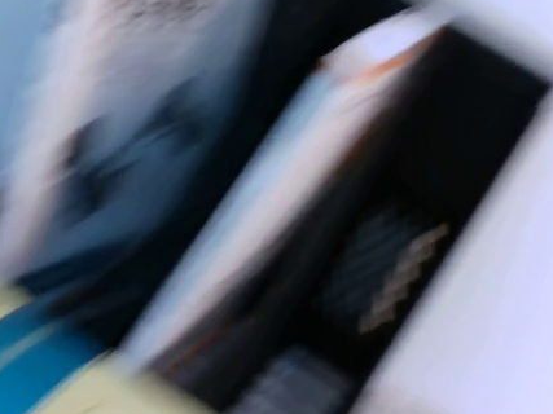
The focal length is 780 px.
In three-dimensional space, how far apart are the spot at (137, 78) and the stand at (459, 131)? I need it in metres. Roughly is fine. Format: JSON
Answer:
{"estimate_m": 0.23}
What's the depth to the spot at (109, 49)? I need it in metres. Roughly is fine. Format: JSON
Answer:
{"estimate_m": 0.42}
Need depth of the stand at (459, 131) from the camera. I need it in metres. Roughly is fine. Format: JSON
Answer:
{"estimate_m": 0.55}
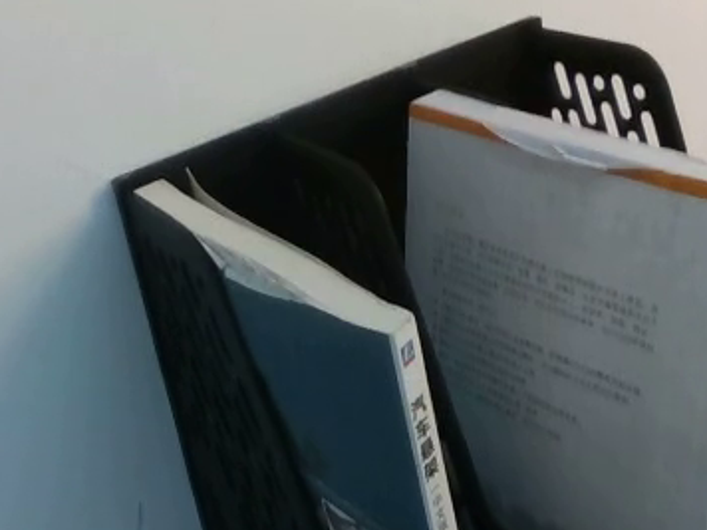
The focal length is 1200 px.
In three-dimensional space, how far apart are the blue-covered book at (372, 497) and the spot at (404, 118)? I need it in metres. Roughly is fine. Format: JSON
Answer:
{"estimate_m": 0.24}
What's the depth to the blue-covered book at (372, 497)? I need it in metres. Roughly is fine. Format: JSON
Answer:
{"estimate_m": 0.47}
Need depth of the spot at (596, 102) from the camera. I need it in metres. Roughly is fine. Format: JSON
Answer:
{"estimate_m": 0.66}
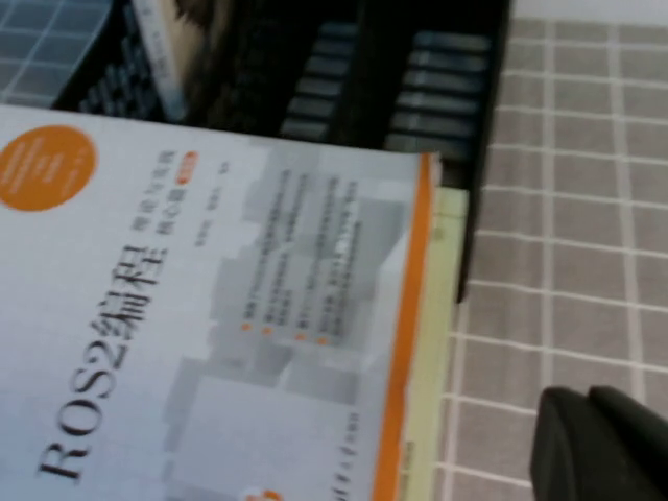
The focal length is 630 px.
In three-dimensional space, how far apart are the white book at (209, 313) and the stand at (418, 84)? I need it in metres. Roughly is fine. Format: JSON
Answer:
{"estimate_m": 0.33}
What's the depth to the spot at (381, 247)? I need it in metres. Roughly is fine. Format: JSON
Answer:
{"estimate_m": 0.26}
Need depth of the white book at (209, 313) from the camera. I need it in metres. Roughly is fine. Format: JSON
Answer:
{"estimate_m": 0.25}
